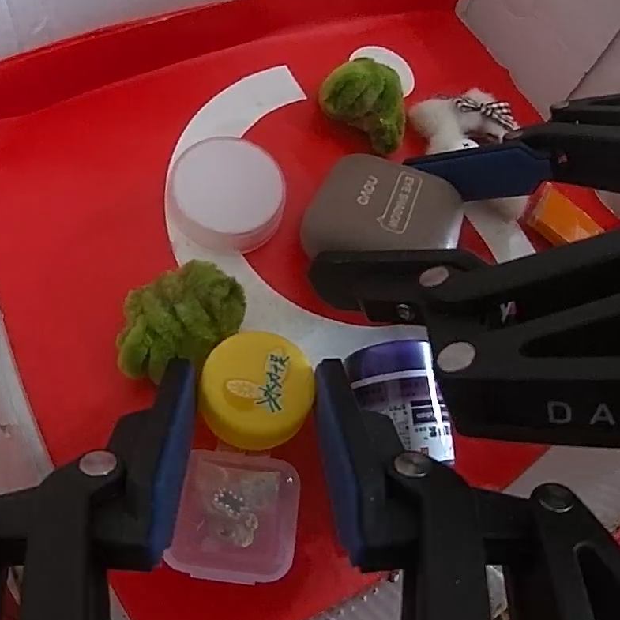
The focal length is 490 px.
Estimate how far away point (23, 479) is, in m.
0.103
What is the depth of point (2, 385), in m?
0.126
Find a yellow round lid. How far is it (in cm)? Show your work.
Pixel: (255, 381)
Edges: (256, 331), (256, 450)
Span in the image = 450 − 331 = 119 px
True span ≈ 3.0 cm
Depth = focal length × true span / span in the image = 490 × 3.0 / 119 = 12.4 cm
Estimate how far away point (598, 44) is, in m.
0.170
